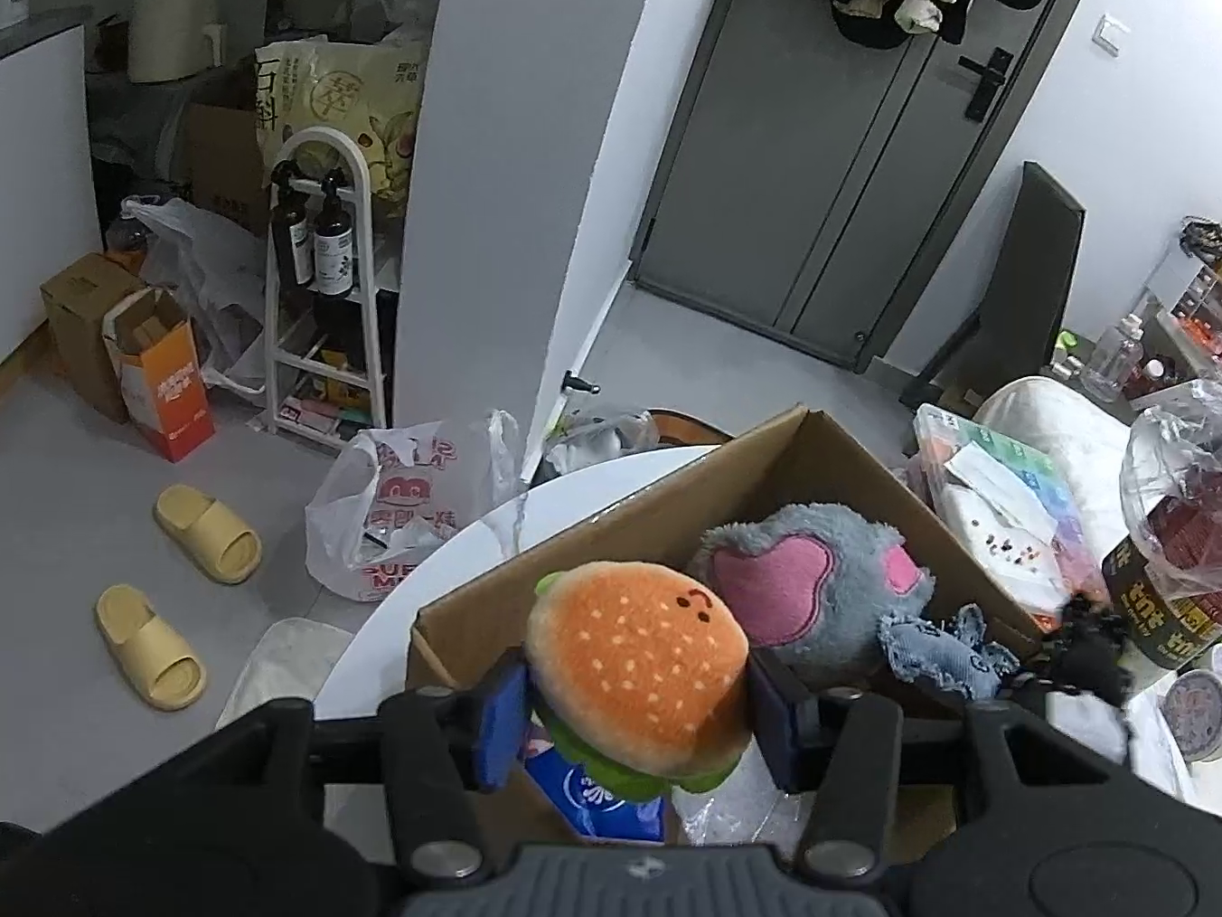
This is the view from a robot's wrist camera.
If the robot finishes with the burger plush at (638, 667) and moves on to the blue denim plush at (944, 649), is its sideways motion in the image to the left or right?
[A] right [B] left
Answer:
A
A person facing the same way as the camera: which side of the burger plush at (638, 667) is the blue denim plush at (944, 649) on for them, right or left?
[A] left [B] right
Answer:
B
